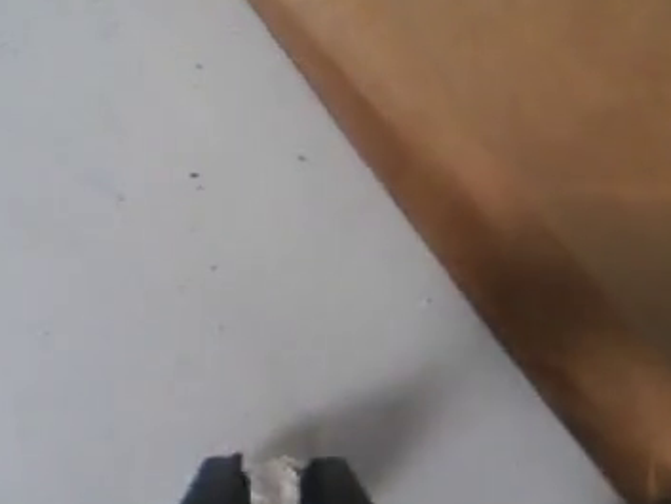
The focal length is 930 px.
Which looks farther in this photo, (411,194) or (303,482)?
(411,194)

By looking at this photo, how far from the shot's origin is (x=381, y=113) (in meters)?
0.156

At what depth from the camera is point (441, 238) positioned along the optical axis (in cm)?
16.0

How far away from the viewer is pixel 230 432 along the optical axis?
0.503 feet

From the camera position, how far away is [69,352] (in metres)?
0.151

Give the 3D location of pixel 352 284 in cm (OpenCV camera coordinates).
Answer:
(0.3, 0.5, 15.9)

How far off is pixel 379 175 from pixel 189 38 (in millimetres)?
40

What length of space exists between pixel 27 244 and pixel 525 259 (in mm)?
80

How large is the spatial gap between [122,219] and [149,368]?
0.025 metres

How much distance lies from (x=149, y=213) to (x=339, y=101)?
0.037 meters

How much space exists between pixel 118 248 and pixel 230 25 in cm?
4.3

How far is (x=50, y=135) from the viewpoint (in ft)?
0.504

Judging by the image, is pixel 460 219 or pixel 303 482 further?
pixel 460 219

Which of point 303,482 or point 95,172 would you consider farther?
point 95,172

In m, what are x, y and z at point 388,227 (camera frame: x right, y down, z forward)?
(0.009, -0.004, 0.161)

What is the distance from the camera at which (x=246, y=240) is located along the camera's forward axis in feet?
0.515

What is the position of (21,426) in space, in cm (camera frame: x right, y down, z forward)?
(-5.1, 2.8, 14.8)

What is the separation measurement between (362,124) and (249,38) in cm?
2.4

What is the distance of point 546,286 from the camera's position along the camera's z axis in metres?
0.150

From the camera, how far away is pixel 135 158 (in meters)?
0.155

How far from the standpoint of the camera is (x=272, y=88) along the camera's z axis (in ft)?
0.526
